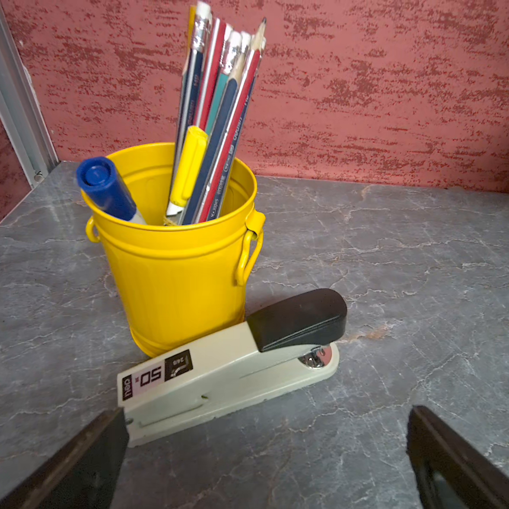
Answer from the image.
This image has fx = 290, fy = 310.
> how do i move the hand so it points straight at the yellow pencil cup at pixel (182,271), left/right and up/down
left by 4.3 centimeters / up by 1.2 centimeters
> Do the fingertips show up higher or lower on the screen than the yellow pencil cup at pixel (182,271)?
lower
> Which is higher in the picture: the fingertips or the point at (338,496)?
the fingertips
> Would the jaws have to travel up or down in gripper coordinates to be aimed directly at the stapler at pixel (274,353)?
down
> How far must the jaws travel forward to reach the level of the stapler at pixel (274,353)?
~6.8 centimeters
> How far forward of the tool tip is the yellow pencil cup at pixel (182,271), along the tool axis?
~7.3 centimeters
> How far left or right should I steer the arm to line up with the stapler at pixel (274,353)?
right by 0.6 centimeters
